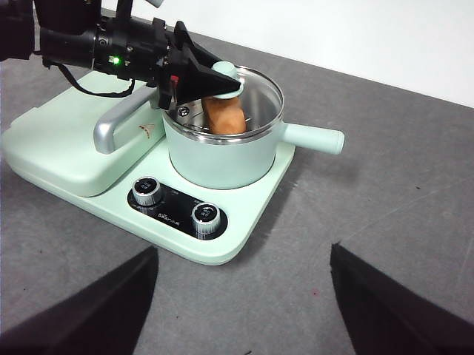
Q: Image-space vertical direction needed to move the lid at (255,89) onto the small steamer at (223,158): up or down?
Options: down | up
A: down
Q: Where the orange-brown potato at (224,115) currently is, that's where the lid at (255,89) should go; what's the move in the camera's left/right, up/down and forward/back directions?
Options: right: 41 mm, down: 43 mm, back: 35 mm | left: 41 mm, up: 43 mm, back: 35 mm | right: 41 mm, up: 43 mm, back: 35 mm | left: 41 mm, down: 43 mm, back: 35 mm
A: left: 41 mm, down: 43 mm, back: 35 mm
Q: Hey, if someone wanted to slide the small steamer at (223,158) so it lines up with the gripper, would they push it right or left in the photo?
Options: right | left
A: right
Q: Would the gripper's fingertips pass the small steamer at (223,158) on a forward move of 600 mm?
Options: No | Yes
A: Yes
